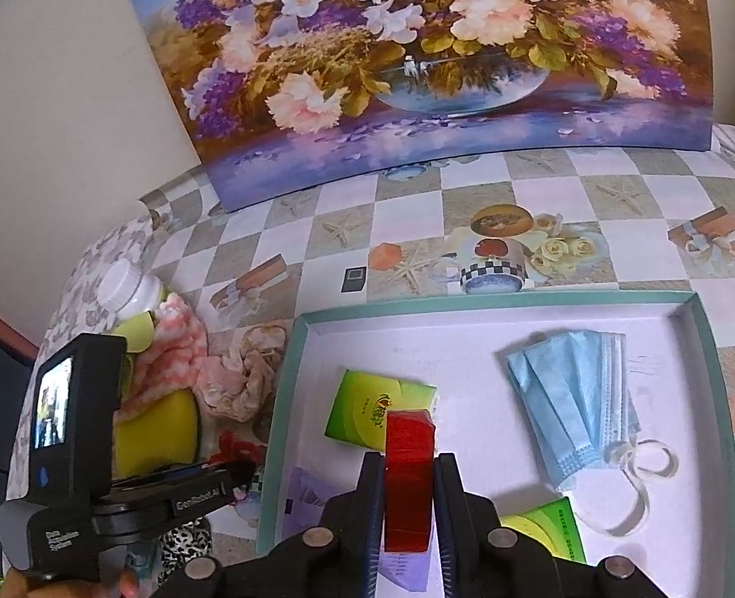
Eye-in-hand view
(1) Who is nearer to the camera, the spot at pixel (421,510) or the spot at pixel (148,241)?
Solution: The spot at pixel (421,510).
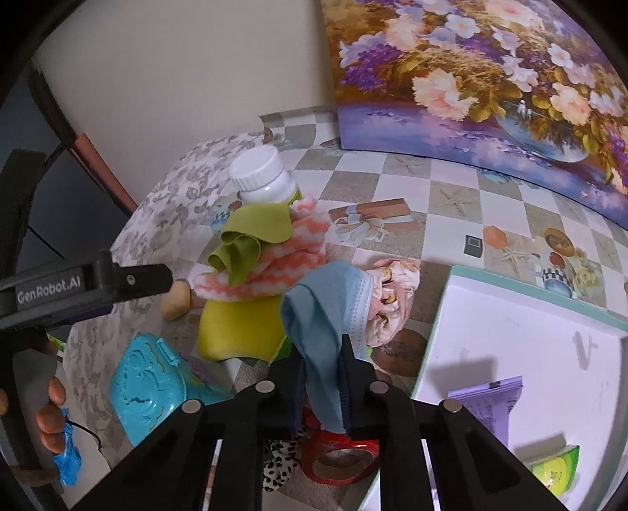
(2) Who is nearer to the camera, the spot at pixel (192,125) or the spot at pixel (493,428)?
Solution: The spot at pixel (493,428).
